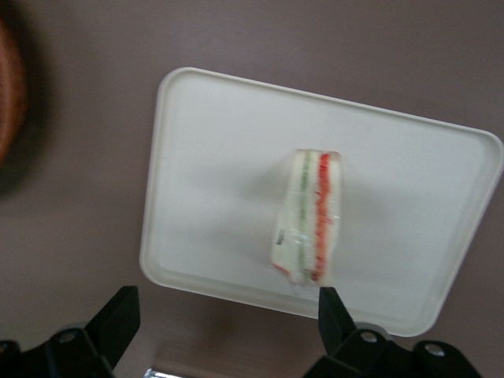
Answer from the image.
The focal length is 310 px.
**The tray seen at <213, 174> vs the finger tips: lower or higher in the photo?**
higher

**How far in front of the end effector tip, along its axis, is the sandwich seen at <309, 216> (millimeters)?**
121 millimeters

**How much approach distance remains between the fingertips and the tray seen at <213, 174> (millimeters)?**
203 millimeters

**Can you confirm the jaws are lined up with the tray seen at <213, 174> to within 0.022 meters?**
no

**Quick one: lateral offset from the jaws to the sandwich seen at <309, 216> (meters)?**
right 0.063 meters

